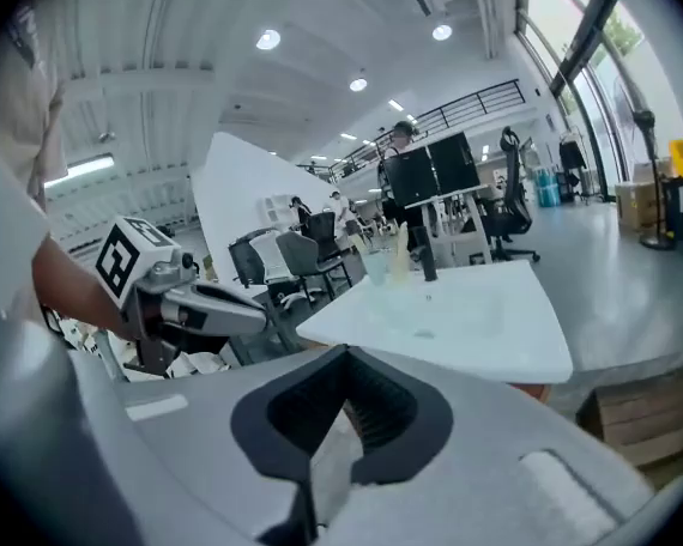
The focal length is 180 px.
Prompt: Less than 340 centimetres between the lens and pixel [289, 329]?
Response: Yes.

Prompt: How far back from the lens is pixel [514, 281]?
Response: 33.7 centimetres.

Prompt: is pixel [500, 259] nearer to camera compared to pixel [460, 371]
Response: No.

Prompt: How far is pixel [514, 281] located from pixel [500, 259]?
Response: 130.3 centimetres.

